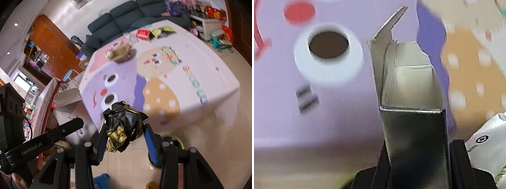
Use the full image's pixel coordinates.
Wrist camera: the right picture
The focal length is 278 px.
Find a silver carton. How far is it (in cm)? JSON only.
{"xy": [415, 134], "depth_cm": 8.0}
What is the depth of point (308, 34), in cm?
25.3
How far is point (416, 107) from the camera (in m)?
0.078
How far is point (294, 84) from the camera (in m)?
0.227
